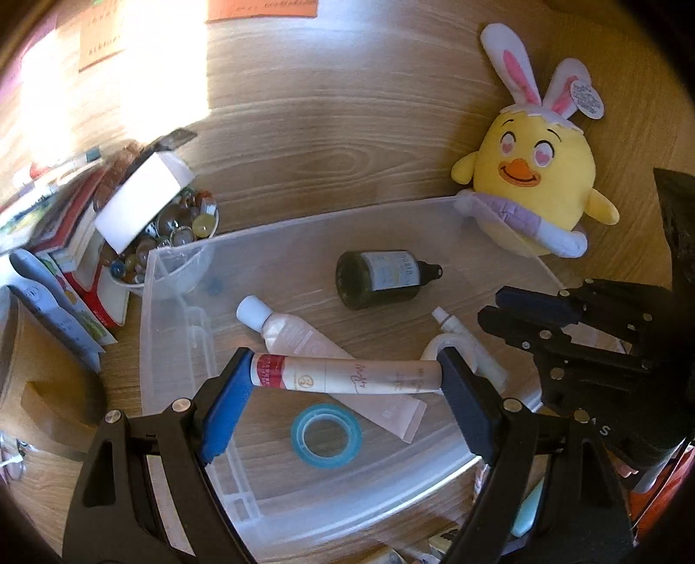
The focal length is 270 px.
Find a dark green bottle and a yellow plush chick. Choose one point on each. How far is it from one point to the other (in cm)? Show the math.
Dark green bottle: pixel (368, 277), depth ≈ 17.3 cm
Yellow plush chick: pixel (532, 171), depth ≈ 20.1 cm
Difference across the image ≈ 19.9 cm
Depth difference = 20.1 − 17.3 = 2.8 cm
Straight-line distance = √(difference across the image² + depth difference²) = √(19.9² + 2.8²) = 20.1 cm
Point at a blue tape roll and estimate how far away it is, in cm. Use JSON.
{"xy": [322, 412], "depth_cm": 13.7}
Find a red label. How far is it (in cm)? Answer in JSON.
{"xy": [269, 367], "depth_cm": 10.3}
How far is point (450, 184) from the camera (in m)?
0.332
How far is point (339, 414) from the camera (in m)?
0.138
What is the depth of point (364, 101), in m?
0.213
